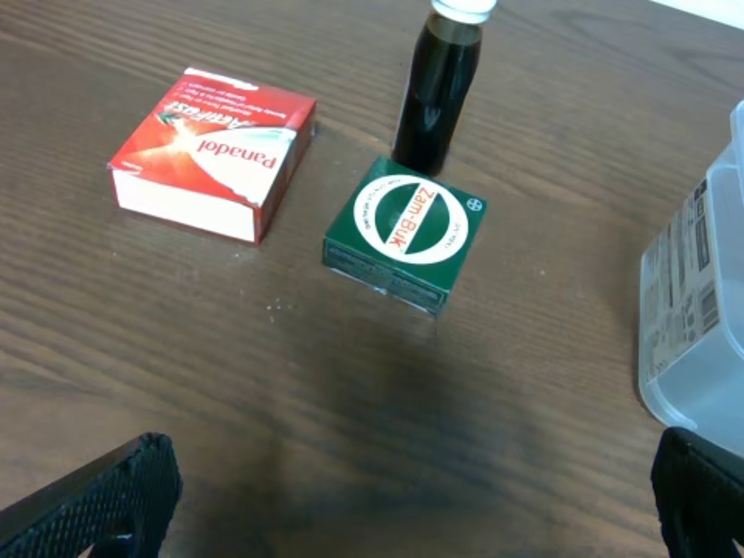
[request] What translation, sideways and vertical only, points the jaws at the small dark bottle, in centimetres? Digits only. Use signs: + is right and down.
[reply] 2.1, -6.3
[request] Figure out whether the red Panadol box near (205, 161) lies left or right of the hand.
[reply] left
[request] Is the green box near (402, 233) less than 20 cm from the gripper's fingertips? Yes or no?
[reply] yes
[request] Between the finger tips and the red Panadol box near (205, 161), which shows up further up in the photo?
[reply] the red Panadol box near (205, 161)
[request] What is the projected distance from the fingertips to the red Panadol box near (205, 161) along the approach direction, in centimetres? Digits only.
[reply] 16.3
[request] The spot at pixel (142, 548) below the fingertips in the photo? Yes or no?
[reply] yes
